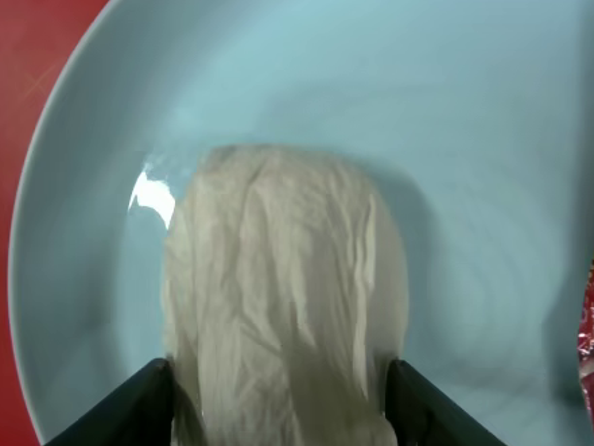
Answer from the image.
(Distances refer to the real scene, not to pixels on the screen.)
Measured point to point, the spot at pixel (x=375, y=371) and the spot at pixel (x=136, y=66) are 8 centimeters apart.
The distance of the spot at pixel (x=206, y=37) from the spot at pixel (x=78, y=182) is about 4 centimeters.
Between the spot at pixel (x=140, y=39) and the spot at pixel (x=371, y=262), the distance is 7 centimeters.
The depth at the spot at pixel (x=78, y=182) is 10 centimeters.
